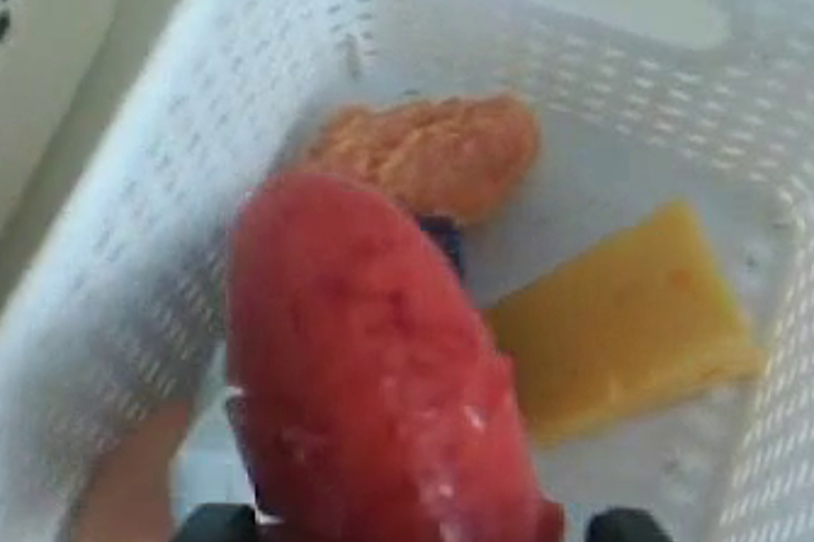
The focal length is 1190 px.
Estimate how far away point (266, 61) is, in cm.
26.5
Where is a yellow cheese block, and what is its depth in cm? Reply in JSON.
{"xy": [632, 326], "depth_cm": 25.6}
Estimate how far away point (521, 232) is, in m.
0.300
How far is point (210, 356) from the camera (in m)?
0.297
